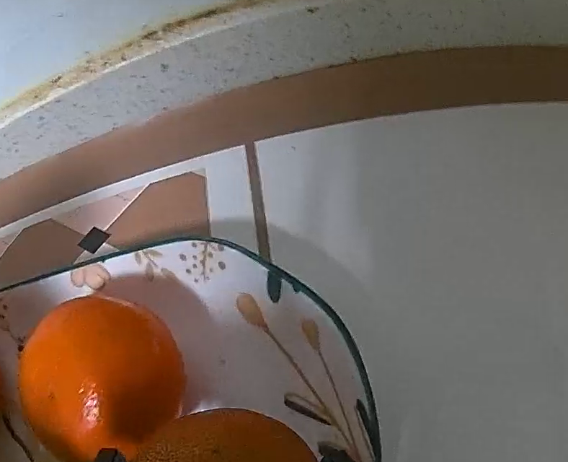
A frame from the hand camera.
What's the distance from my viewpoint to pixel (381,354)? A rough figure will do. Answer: It's about 16cm away.
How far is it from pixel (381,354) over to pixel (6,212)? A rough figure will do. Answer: Straight line: 22cm.
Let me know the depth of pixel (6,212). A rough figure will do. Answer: The depth is 23cm.
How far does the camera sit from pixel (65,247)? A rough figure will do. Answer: Maybe 21cm.
